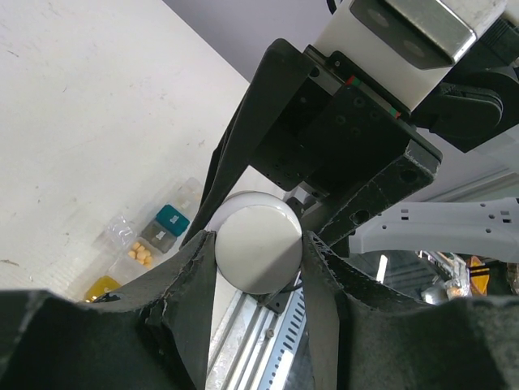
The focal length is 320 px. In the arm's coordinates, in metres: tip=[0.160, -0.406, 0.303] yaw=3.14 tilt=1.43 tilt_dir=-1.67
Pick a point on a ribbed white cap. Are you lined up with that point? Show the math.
Ribbed white cap: at (259, 246)
Going straight down, the gripper lands at: (260, 236)
Gap right in the picture ≈ -0.004 m
Gap up in the picture ≈ -0.008 m
Picture right, in the arm's axes = (cos(yaw), sin(yaw)) = (cos(3.14), sin(3.14)) = (-1.000, 0.002)
Picture up, in the arm's axes = (-sin(yaw), cos(yaw)) = (-0.002, -1.000)
Move = gap right × picture right + gap up × picture up = -0.004 × (-1.000, 0.002) + (-0.008) × (-0.002, -1.000) = (0.004, 0.008) m
Target = tip + move = (0.160, -0.406) + (0.004, 0.008) = (0.164, -0.398) m
Distance to move = √(0.004² + 0.008²) = 0.009 m
Lined up (within 0.02 m)? 0.009 < 0.02, so yes
